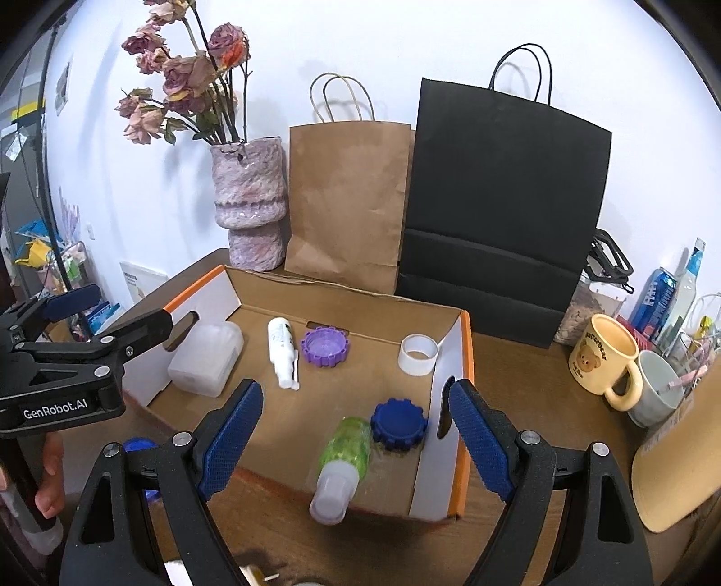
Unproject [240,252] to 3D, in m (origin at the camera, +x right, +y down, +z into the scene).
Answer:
(-0.207, -0.093, 0.454)

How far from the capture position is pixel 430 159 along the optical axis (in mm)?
288

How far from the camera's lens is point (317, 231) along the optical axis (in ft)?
1.432

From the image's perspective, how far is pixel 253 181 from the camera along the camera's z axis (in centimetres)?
38.0

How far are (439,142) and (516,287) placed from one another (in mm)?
209

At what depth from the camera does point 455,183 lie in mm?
292

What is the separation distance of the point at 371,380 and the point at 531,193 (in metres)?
0.289

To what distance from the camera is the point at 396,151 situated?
340mm

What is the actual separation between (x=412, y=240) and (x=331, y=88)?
298mm

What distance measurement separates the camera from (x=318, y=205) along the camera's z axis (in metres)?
0.414

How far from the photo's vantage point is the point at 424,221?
328 millimetres

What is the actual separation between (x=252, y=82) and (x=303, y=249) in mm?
360

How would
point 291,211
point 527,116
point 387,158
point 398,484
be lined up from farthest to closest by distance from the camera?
point 291,211 → point 387,158 → point 527,116 → point 398,484

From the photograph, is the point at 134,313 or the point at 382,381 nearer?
the point at 382,381

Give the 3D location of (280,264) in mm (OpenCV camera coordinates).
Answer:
(-148, -77, 511)

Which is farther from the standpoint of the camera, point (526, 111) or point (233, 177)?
point (233, 177)

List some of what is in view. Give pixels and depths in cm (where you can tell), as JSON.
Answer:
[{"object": "yellow mug", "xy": [604, 359]}, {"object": "green bottle", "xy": [345, 458], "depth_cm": 14.8}, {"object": "ridged blue lid", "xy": [399, 424], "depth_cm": 23.3}]

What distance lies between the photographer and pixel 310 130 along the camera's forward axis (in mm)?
369
